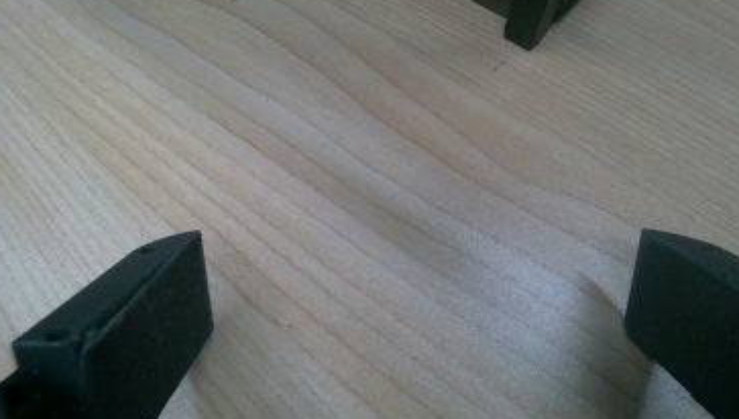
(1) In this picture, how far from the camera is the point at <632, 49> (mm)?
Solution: Approximately 127 millimeters.
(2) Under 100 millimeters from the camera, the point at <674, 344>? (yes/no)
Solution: Yes
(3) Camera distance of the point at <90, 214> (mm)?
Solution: The point at <90, 214> sits about 104 millimeters away.
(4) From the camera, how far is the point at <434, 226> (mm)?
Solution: About 102 millimeters from the camera.
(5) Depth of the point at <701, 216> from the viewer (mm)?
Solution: Estimated at 102 millimeters.
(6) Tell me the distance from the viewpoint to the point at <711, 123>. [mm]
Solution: Roughly 115 millimeters from the viewpoint.
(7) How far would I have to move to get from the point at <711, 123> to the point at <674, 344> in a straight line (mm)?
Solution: My estimate is 73 millimeters.
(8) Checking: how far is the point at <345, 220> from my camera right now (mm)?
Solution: Maybe 103 millimeters.
